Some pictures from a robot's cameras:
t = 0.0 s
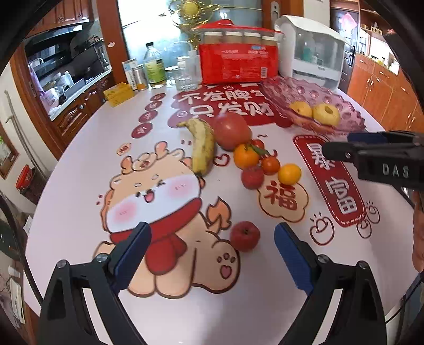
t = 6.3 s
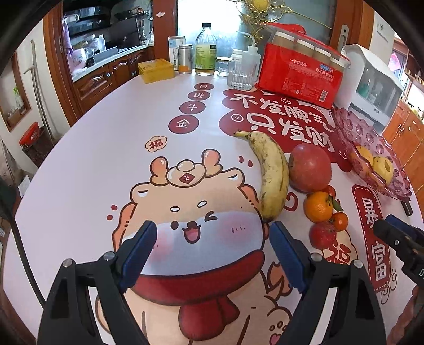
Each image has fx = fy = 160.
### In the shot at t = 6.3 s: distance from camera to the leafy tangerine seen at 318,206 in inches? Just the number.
6.4

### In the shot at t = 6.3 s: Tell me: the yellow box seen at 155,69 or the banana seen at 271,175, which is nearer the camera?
banana

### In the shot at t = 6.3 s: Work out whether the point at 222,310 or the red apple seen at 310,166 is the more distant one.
red apple seen at 310,166

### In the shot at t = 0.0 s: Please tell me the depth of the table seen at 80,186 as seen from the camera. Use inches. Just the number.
10.4

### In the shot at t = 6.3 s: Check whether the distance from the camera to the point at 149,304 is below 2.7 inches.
no

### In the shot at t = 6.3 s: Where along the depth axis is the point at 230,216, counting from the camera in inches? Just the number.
7.2

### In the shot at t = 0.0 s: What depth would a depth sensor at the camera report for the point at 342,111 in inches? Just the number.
11.9

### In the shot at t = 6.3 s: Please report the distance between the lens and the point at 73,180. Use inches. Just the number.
7.8

